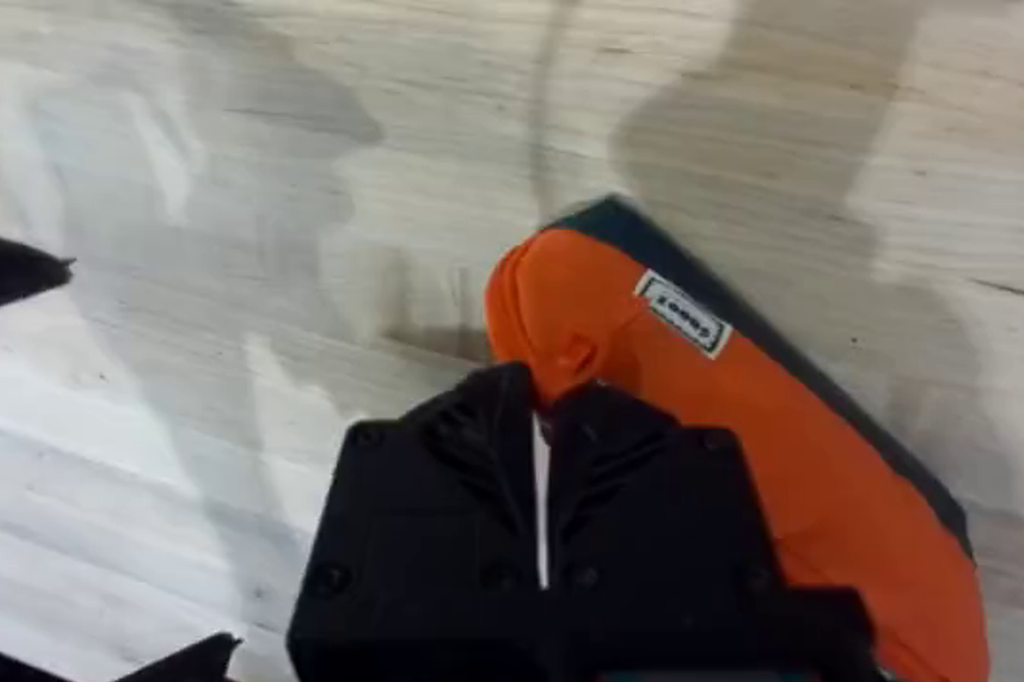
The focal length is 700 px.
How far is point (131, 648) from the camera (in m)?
0.498
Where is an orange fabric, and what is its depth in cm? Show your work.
Pixel: (862, 537)
Opposite edges: (504, 260), (983, 630)
Size in pixels = sqrt((983 - 504)**2 + (630 - 260)**2) = 605 px
Real size ~ 20.3 cm
Depth = focal length * real size / size in pixels = 700 * 20.3 / 605 = 23.5 cm
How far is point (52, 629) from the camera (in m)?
0.516
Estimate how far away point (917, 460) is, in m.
0.292
